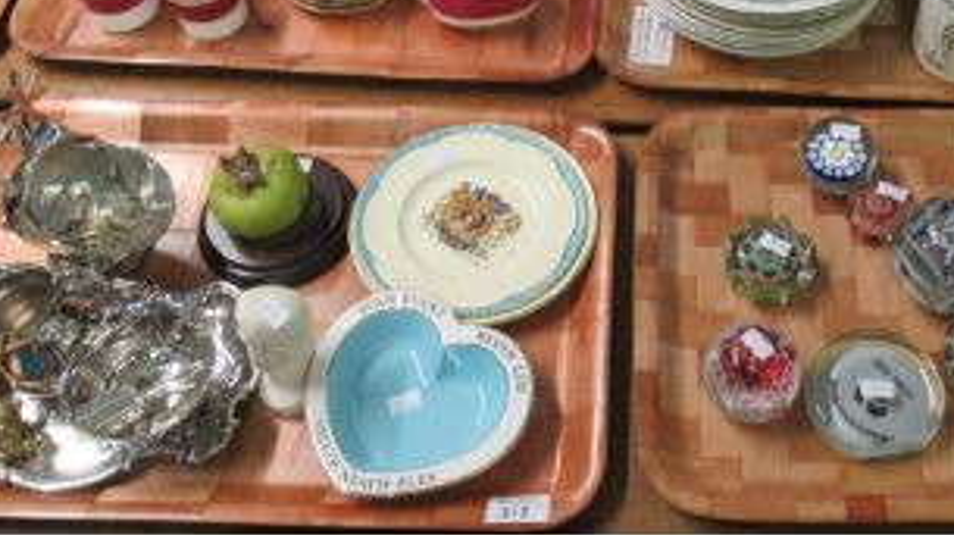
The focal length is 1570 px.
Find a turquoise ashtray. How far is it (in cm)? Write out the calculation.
Position in the image: (414, 398)
Endpoints: (308, 408), (533, 383)
Span in the image = sqrt((533 - 308)**2 + (408 - 383)**2) = 226 px
Actual span ~ 14.1 cm
Distance = focal length * actual span / span in the image = 1570 * 14.1 / 226 = 98.0 cm
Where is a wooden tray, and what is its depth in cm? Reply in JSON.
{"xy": [373, 29], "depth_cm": 115.0}
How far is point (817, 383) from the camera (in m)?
1.000
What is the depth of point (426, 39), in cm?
114.3
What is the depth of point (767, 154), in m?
1.093
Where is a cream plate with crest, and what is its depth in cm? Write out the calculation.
Position in the image: (477, 220)
Endpoints: (351, 223), (595, 220)
Span in the image = sqrt((595 - 351)**2 + (223 - 220)**2) = 244 px
Actual span ~ 16.3 cm
Distance = focal length * actual span / span in the image = 1570 * 16.3 / 244 = 104.9 cm
